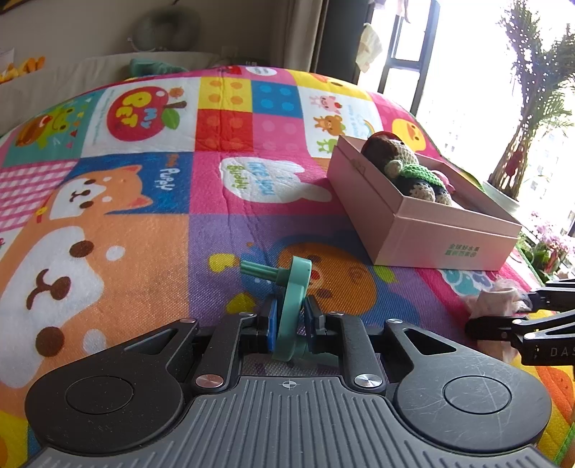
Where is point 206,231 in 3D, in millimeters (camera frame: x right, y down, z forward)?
(-71, -6, 226)

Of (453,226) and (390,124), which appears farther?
(390,124)

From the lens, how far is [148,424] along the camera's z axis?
41 mm

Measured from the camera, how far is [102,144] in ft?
1.13

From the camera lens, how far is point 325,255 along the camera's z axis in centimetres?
23.1

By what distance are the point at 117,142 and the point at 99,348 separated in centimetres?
36.6

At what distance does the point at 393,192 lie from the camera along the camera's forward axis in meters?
0.21

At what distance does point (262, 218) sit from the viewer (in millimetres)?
261

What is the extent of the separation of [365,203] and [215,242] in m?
0.15

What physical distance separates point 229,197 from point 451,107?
2.72 m

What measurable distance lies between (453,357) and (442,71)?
2998mm

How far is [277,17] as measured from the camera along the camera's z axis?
2.645 feet

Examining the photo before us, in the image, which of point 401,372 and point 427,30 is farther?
point 427,30

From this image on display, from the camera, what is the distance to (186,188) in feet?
0.93

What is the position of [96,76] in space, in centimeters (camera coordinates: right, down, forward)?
(-80.7, -68.3, 75.7)

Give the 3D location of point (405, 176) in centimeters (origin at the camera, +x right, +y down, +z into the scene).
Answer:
(10.4, -5.5, 22.0)

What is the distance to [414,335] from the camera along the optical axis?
84mm

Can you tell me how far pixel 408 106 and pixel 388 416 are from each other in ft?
10.27

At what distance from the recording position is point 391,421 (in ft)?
0.15

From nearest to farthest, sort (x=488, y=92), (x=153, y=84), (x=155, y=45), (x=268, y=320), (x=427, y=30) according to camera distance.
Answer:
(x=268, y=320) → (x=153, y=84) → (x=155, y=45) → (x=488, y=92) → (x=427, y=30)

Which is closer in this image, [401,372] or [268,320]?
[401,372]

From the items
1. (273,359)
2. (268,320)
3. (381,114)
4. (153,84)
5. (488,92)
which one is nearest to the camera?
(268,320)

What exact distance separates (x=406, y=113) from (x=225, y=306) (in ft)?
2.24
